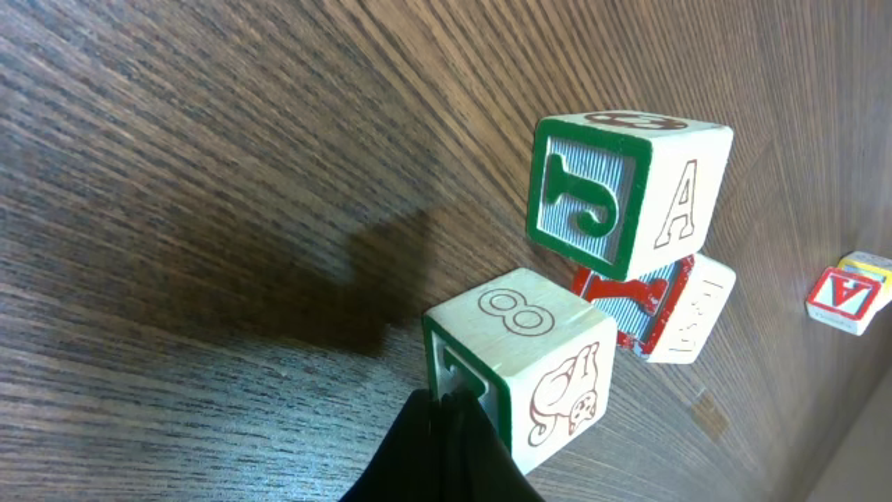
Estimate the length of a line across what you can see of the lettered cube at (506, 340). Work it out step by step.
Real size ~ 4.2 cm
Endpoints: (457, 297), (596, 420)
Size in the image = sqrt((596 - 457)**2 + (420 - 297)**2) = 186 px
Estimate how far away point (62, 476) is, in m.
0.07
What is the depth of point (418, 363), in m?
0.11
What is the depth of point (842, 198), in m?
0.27
